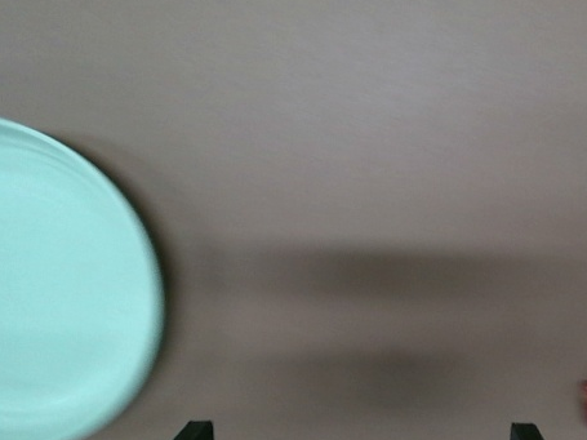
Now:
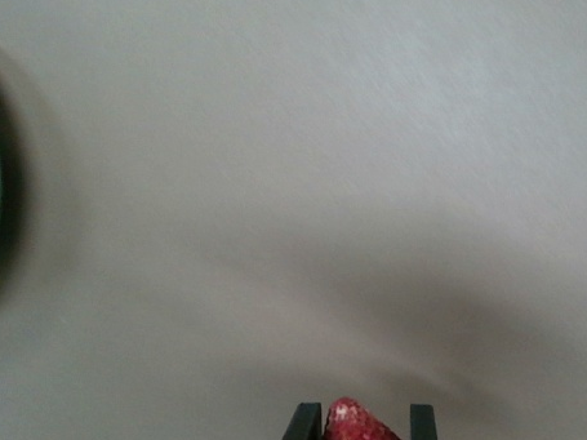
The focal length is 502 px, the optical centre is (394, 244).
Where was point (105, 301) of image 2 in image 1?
[268, 307]
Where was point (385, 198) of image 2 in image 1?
[459, 133]
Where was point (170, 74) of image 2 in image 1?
[255, 105]
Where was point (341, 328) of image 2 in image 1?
[463, 245]
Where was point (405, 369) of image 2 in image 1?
[522, 254]
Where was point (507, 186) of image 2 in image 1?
[544, 87]
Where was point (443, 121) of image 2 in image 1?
[480, 58]
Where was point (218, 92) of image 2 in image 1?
[299, 104]
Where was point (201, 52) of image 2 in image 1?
[274, 78]
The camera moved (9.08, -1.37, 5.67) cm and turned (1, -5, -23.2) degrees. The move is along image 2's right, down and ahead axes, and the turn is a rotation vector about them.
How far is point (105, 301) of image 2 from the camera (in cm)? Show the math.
Match in image 1: (268, 307)
Lens distortion: small
Without the rotation = (268, 307) rotated by (-1, 5, 23.2) degrees = (296, 269)
Parallax in x = 296 − 105 = 191 px
Pixels from centre = 296 − 394 = -98 px
Depth = (focal length × move right − pixels from centre × move ahead) ÷ parallax = (502 × 9.08 − (-98) × 5.67) ÷ 191 = (4558.16 − (-555.66)) ÷ 191 = 5113.82 ÷ 191 = 26.8 cm
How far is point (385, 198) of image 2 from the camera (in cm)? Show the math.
Match in image 1: (459, 133)
Lens distortion: small
Without the rotation = (459, 133) rotated by (-1, 5, 23.2) degrees = (540, 184)
Parallax in x = 540 − 385 = 155 px
Pixels from centre = 540 − 394 = 146 px
Depth = (focal length × move right − pixels from centre × move ahead) ÷ parallax = (502 × 9.08 − 146 × 5.67) ÷ 155 = (4558.16 − 827.82) ÷ 155 = 3730.34 ÷ 155 = 24.1 cm
